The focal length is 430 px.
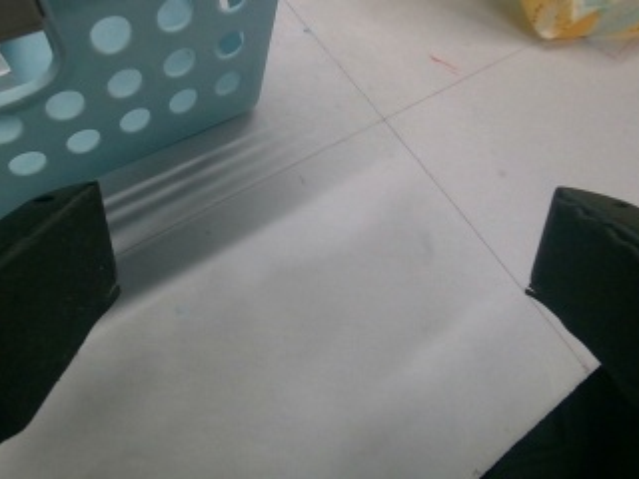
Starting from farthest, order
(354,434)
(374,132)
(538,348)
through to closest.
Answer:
(374,132) > (538,348) > (354,434)

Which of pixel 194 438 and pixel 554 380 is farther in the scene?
pixel 554 380

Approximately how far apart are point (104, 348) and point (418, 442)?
0.089 metres

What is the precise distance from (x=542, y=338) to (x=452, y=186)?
57 millimetres

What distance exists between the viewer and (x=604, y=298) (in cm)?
7.1

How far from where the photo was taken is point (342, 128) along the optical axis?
156 mm

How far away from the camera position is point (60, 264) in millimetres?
66

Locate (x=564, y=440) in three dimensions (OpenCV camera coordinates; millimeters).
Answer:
(70, 58, 128)

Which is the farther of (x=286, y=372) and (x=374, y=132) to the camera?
(x=374, y=132)

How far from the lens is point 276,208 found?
5.46 inches

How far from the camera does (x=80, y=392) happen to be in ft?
0.351

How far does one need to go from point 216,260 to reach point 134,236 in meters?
0.025

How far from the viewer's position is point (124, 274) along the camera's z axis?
0.121 meters

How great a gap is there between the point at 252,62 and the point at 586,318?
105 mm

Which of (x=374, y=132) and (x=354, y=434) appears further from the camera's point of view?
(x=374, y=132)

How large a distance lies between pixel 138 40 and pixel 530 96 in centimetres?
15.4

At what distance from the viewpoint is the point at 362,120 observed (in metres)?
0.160

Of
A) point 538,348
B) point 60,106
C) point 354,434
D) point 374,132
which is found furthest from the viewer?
point 374,132

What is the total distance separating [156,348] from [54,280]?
5.5 centimetres

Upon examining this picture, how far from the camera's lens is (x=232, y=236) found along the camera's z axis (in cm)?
13.2

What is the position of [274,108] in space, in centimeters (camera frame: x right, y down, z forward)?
(-1.6, -4.7, 15.4)

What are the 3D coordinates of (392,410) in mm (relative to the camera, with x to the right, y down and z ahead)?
(20, 48, 122)

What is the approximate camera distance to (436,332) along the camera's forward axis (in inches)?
5.25
